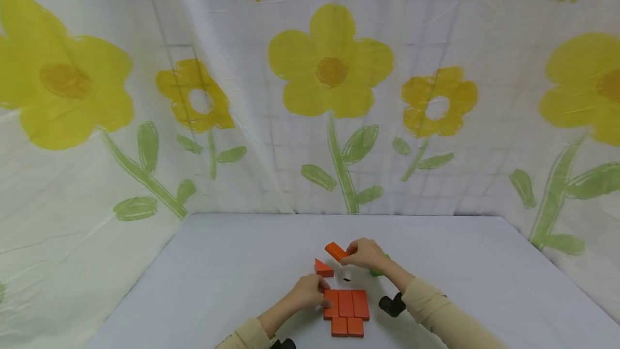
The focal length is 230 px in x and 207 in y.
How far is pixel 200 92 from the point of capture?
531 millimetres

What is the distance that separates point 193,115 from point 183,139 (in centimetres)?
7.8

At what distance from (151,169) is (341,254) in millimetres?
528

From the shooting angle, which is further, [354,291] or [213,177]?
[213,177]

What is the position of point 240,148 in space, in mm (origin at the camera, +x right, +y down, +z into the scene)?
(-197, -78, 614)

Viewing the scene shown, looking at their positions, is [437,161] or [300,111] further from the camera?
[437,161]

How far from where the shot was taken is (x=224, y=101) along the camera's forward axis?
0.545 m

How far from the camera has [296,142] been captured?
0.606m

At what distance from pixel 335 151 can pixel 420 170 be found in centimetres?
24.7

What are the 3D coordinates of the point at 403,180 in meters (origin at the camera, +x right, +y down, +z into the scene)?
(0.262, 0.017, 0.666)

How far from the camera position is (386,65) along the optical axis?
1.629ft

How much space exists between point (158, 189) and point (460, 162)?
813 mm

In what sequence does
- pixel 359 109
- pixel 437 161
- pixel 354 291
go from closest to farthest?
1. pixel 354 291
2. pixel 359 109
3. pixel 437 161

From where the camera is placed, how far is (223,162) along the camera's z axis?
2.072 ft

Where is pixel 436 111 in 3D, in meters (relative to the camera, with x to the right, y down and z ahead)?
(0.295, -0.169, 0.548)

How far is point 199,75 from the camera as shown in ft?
1.685

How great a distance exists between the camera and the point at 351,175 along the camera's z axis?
2.174 feet

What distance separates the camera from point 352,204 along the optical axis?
71.7 cm

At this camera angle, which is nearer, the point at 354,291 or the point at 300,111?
the point at 354,291

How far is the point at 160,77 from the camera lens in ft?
1.657

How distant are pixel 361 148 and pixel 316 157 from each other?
124mm

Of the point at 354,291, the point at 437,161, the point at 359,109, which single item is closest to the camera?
the point at 354,291

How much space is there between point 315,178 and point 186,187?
38.0 centimetres
